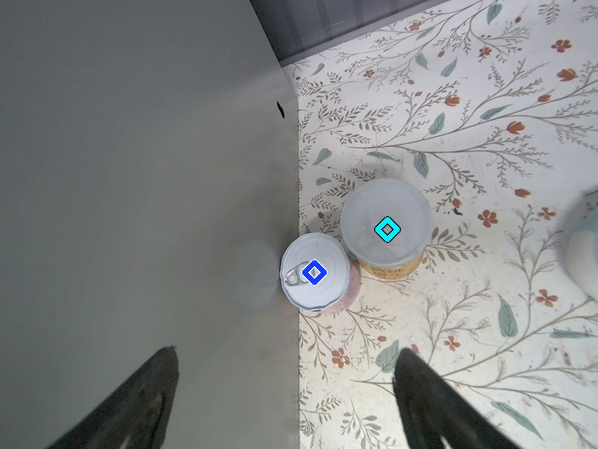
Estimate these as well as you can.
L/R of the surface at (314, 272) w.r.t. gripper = right
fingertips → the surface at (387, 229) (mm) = 158
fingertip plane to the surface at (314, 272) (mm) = 144
